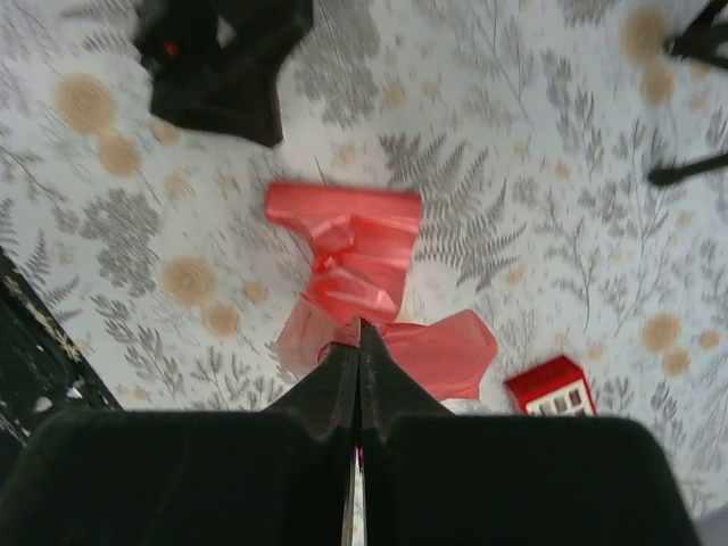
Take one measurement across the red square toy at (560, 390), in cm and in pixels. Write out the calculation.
Physical size ≈ 6.4 cm
Opposite edges: (517, 406), (586, 382)
Apparent size = √((586 − 517)² + (406 − 382)²) = 73 px
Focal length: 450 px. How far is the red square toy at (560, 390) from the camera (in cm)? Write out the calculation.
Distance = focal length × physical size / apparent size = 450 × 6.4 / 73 = 39.5 cm
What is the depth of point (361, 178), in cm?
35.4
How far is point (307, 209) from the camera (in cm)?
33.0
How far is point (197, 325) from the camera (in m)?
0.37
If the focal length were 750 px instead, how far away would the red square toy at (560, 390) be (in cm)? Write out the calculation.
Distance = focal length × physical size / apparent size = 750 × 6.4 / 73 = 65.8 cm
